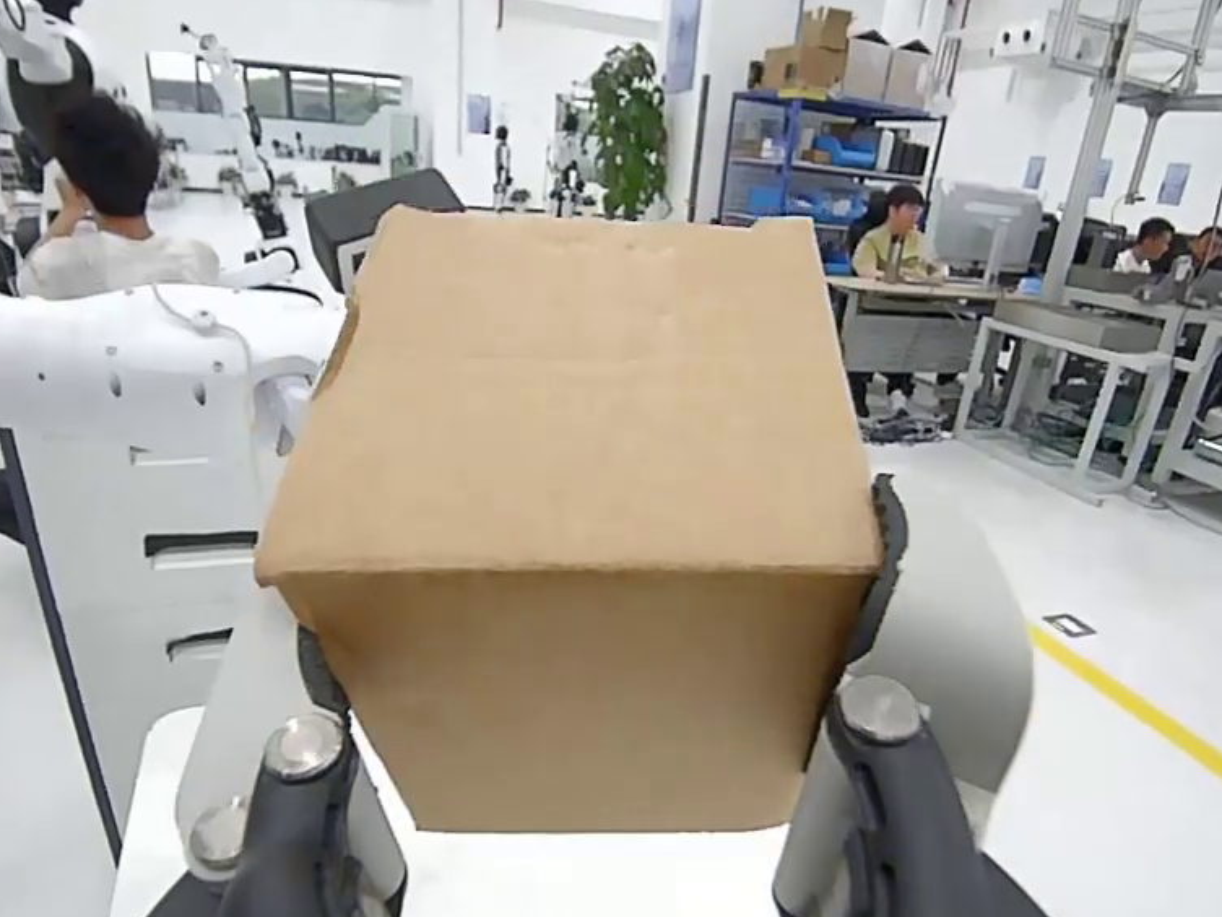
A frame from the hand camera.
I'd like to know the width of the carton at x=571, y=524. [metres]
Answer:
about 0.078 meters
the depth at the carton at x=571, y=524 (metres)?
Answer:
about 0.099 meters
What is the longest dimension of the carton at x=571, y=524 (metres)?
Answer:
about 0.113 meters
